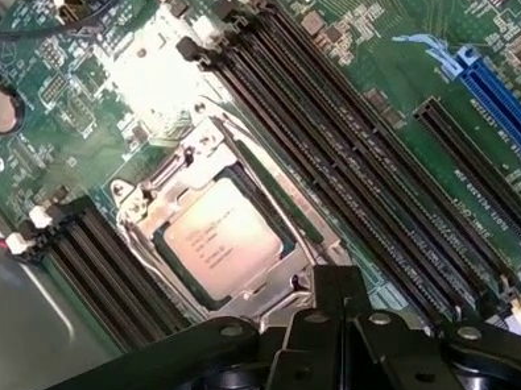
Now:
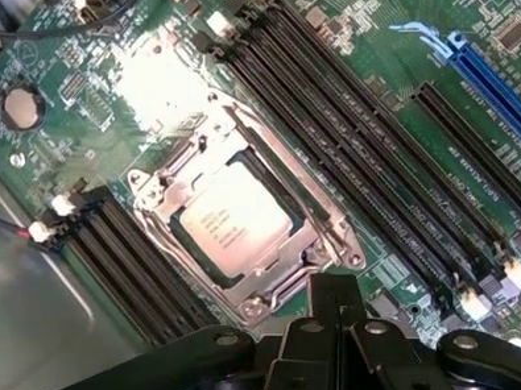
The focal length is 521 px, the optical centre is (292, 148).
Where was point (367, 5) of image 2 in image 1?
[369, 12]
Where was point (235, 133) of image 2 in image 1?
[223, 147]
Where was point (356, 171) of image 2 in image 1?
[352, 193]
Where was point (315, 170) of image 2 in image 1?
[309, 189]
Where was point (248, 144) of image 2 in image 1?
[237, 159]
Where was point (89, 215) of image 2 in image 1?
[69, 226]
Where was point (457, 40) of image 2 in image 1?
[467, 55]
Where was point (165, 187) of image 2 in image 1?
[149, 201]
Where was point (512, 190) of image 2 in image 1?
out of view
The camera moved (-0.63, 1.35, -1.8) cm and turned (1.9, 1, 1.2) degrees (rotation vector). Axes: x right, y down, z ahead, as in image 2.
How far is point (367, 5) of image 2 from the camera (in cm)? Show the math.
In image 1: (369, 12)
Lens distortion: small
With the camera's turn undone = (369, 12) rotated by (-1.9, -1, -1.2) degrees = (356, 29)
Disparity in y = 29 − 5 = 24 px
Pixels from centre = 29 − 148 = -119 px
Depth = (focal length × move down − pixels from centre × move ahead) / disparity = (521 × 1.35 − (-119) × (-1.8)) / 24 = (703.35 − 214.2) / 24 = 489.15 / 24 = 20.4 cm
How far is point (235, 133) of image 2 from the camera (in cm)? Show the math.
In image 1: (223, 147)
Lens distortion: small
With the camera's turn undone = (223, 147) rotated by (-1.9, -1, -1.2) degrees = (214, 166)
Disparity in y = 166 − 133 = 33 px
Pixels from centre = 166 − 148 = 18 px
Depth = (focal length × move down − pixels from centre × move ahead) / disparity = (521 × 1.35 − 18 × (-1.8)) / 33 = (703.35 − (-32.4)) / 33 = 735.75 / 33 = 22.3 cm
